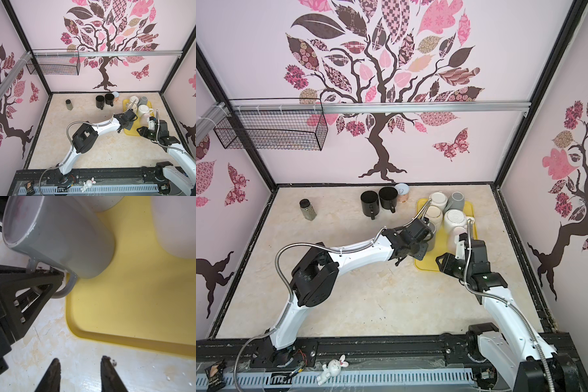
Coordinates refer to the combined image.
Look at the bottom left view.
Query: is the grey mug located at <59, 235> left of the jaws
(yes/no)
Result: yes
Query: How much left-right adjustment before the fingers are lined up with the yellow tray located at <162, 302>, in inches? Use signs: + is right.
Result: 3.8
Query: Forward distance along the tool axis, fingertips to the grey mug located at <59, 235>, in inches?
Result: 2.8
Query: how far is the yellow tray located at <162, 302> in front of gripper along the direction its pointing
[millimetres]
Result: 66
